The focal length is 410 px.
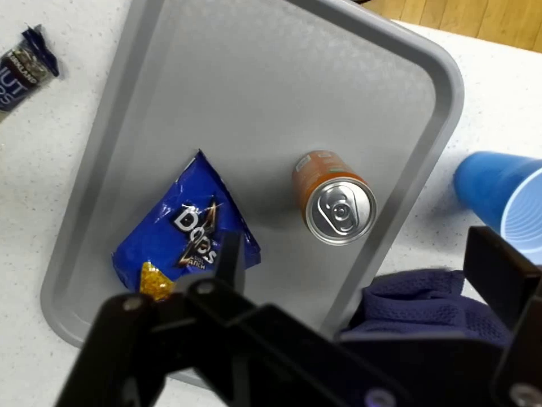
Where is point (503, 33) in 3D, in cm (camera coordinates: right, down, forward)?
(67.3, -49.0, 117.4)

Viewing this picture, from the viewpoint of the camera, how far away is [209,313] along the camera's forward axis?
0.101 m

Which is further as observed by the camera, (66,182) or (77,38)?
(66,182)

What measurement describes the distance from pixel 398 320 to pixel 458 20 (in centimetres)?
107.0

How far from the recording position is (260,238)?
1.385 feet

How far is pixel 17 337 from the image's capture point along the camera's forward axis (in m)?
0.450

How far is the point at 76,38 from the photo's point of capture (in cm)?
36.5

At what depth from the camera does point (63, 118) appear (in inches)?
15.13

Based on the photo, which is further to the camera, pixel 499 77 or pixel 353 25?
pixel 499 77

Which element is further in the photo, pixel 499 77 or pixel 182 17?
pixel 499 77

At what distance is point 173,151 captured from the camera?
0.393 meters

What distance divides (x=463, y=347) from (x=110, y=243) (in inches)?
15.32

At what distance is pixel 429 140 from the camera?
1.276 feet

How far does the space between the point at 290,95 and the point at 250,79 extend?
0.039 meters

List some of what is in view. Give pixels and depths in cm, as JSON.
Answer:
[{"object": "chip bag", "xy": [184, 225], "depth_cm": 37.3}]

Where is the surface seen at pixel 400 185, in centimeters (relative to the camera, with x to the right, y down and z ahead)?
(12.8, -1.8, 40.6)

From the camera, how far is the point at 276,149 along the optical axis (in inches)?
15.59

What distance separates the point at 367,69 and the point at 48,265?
1.218ft
